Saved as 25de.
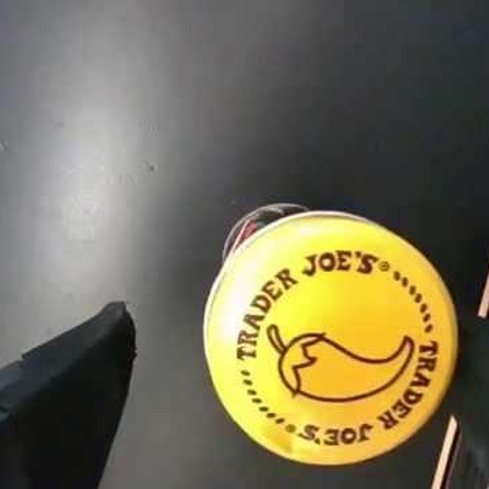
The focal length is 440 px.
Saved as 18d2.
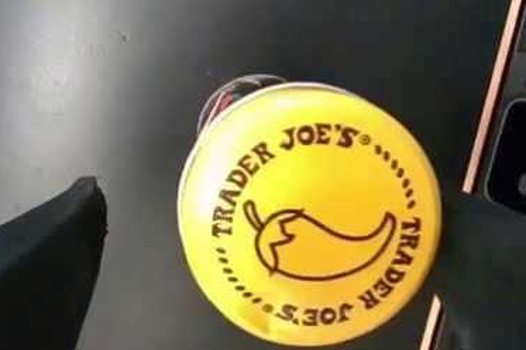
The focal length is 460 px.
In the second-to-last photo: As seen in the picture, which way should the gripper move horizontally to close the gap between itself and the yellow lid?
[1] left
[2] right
[2]
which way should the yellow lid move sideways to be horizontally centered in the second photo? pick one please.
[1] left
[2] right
[1]
